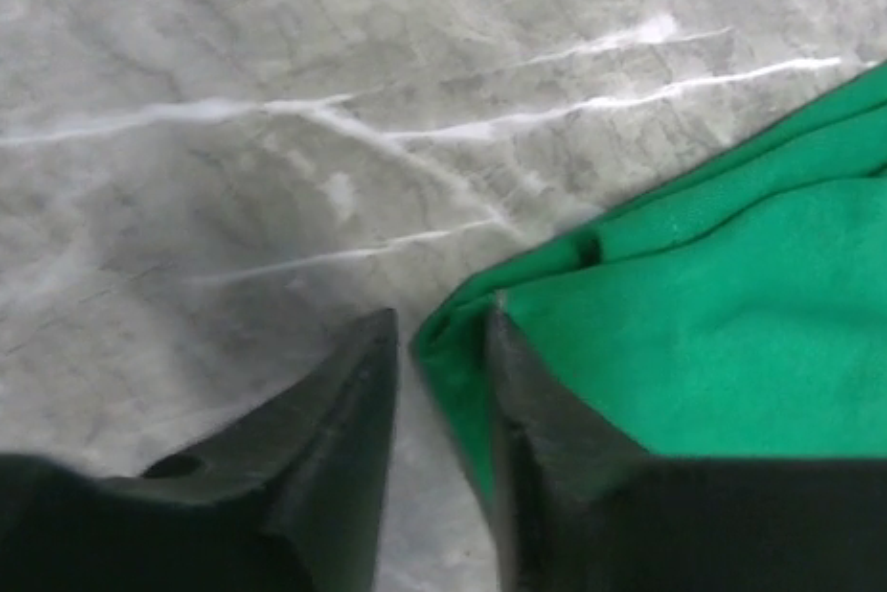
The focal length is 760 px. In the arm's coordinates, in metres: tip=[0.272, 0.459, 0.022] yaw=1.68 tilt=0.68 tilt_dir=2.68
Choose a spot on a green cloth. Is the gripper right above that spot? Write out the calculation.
Green cloth: pixel (843, 288)
Where the gripper would land: (430, 320)
Gap right in the image ~ 0.093 m
Gap up in the image ~ -0.001 m
Image right, in the arm's axes = (cos(yaw), sin(yaw)) = (cos(1.68), sin(1.68)) = (-0.109, 0.994)
Image up, in the arm's axes = (-sin(yaw), cos(yaw)) = (-0.994, -0.109)
Move = gap right * image right + gap up * image up = 0.093 * (-0.109, 0.994) + (-0.001) * (-0.994, -0.109) = (-0.009, 0.093) m
Target = tip + move = (0.272, 0.459) + (-0.009, 0.093) = (0.263, 0.552) m
Distance to move = sqrt((-0.009)**2 + 0.093**2) = 0.093 m
Lined up (within 0.02 m)? 0.093 >= 0.02, so no
